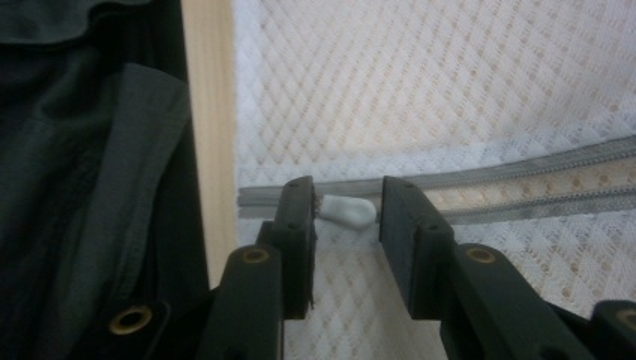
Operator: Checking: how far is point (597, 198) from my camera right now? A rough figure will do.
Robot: 0.11m
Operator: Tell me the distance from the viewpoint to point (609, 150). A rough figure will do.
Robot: 0.11m
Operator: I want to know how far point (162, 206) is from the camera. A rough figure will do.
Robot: 0.20m
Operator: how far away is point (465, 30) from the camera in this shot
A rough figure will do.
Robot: 0.13m
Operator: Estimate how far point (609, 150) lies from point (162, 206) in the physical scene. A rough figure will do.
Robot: 0.21m
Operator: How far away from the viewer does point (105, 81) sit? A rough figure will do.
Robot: 0.22m
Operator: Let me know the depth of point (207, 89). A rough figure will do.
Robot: 0.15m
